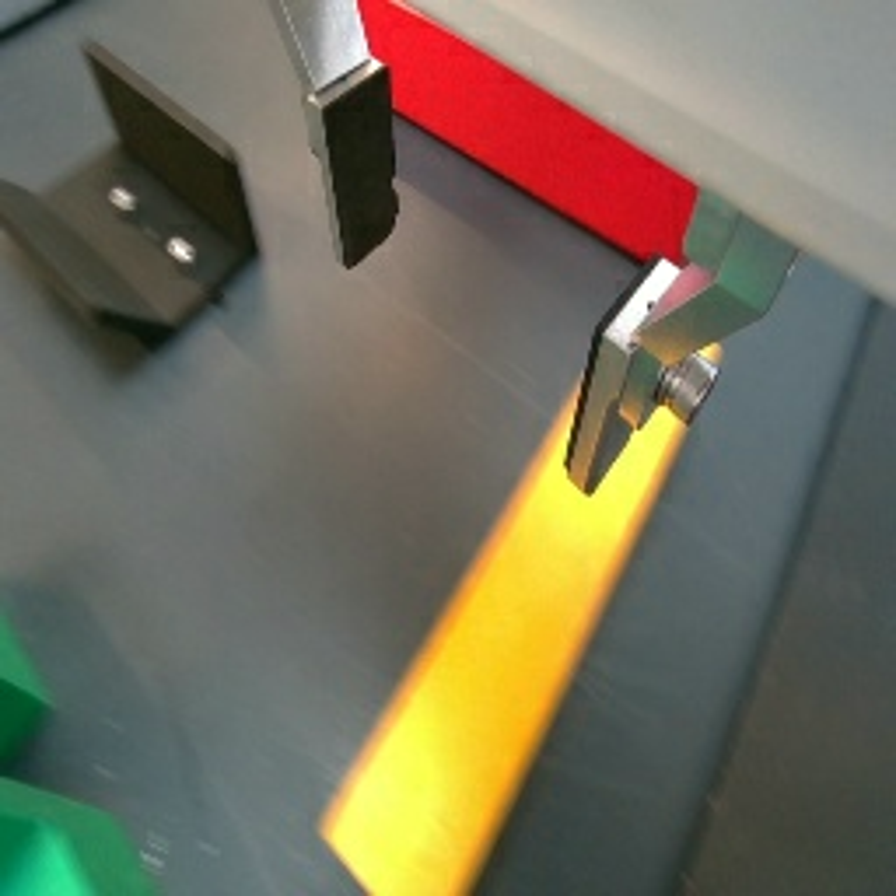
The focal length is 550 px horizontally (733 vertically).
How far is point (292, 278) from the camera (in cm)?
28.8
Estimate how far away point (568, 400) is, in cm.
25.7
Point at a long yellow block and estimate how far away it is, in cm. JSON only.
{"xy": [421, 810], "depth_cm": 15.2}
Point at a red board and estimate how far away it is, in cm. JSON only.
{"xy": [449, 89], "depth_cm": 31.2}
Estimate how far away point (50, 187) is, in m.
0.309
